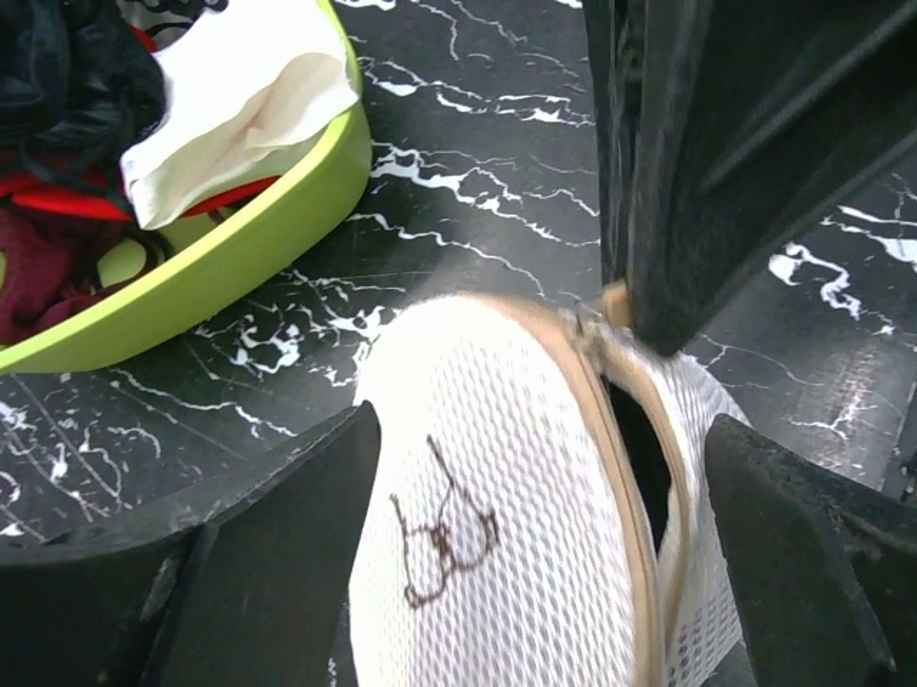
[request] Which vertical line of a 3x3 composition grid lies farther from the lime-green plastic basin at (x=229, y=254): right or left?
[reply] Right.
[request] Of the right or left border of the picture, which does the lime-green plastic basin at (x=229, y=254) sit away from?
[reply] Right.
